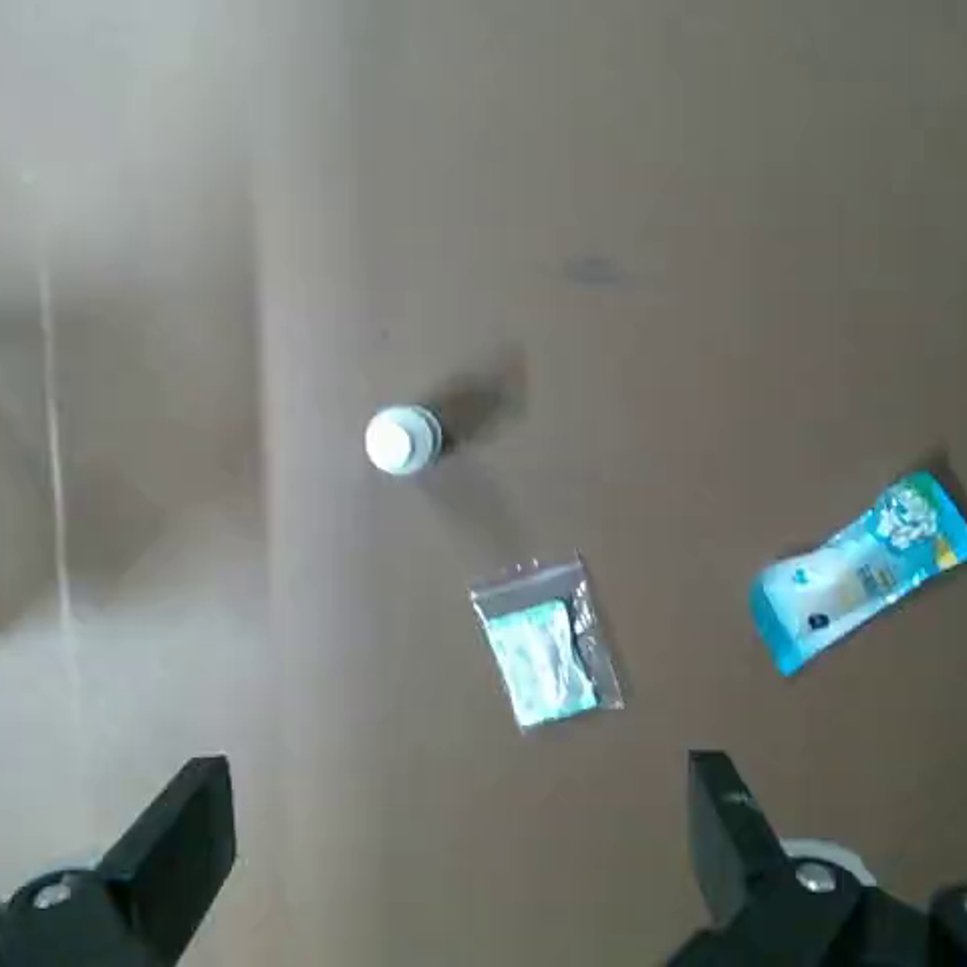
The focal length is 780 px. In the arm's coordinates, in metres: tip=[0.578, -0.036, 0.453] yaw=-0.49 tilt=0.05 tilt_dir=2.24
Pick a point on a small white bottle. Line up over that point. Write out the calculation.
Small white bottle: pixel (405, 434)
Where the gripper would land: (524, 502)
Gap right in the image ≈ -0.073 m
Gap up in the image ≈ 0.055 m
Image right, in the arm's axes = (cos(yaw), sin(yaw)) = (cos(-0.49), sin(-0.49)) = (0.882, -0.471)
Image up, in the arm's axes = (-sin(yaw), cos(yaw)) = (0.471, 0.882)
Move = gap right · image right + gap up · image up = -0.073 · (0.882, -0.471) + 0.055 · (0.471, 0.882) = (-0.038, 0.083) m
New position = tip + move = (0.578, -0.036) + (-0.038, 0.083) = (0.540, 0.047) m
Distance to move = √((-0.038)² + 0.083²) = 0.091 m
Lined up before moving (within 0.02 m)? 0.091 ≥ 0.02, so no
